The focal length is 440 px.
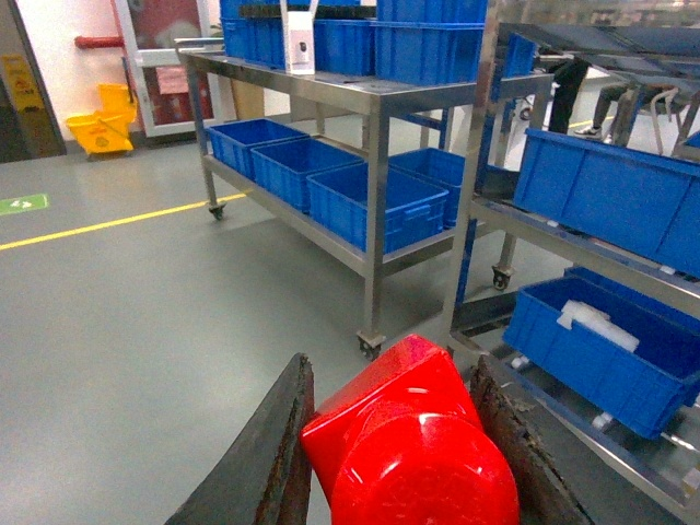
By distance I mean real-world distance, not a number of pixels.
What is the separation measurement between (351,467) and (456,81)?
4.628ft

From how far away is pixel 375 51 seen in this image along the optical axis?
1.47m

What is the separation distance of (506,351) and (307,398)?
1.43 meters

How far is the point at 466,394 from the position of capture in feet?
0.27

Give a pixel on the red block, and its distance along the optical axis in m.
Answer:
(408, 443), 0.068 m

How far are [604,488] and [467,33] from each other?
1416 mm

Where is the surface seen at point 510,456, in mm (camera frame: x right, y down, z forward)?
(27, 32, 76)

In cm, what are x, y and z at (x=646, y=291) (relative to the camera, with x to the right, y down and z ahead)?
(52.2, 3.1, 78.2)

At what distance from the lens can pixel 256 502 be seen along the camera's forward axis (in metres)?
0.06

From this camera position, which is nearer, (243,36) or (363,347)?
(363,347)

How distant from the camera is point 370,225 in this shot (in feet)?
4.24

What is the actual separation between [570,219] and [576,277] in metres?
0.52

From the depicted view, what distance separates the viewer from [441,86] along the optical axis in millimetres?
1230

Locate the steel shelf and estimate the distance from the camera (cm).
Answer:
(614,252), 85.2 cm

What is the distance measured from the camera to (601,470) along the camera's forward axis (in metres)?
0.06

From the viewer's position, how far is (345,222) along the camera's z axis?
1.48 m

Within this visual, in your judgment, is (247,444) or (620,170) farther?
(620,170)

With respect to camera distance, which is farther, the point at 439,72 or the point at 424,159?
the point at 424,159

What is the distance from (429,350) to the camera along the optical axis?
3.52 inches
